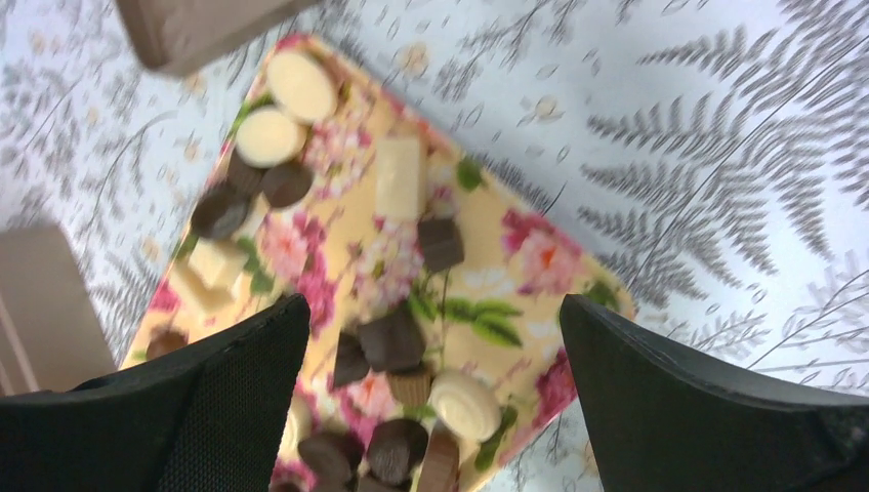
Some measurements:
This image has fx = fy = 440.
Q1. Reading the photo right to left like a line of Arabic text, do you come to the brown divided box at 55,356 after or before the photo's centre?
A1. after

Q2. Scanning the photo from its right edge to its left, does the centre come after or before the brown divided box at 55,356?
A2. before

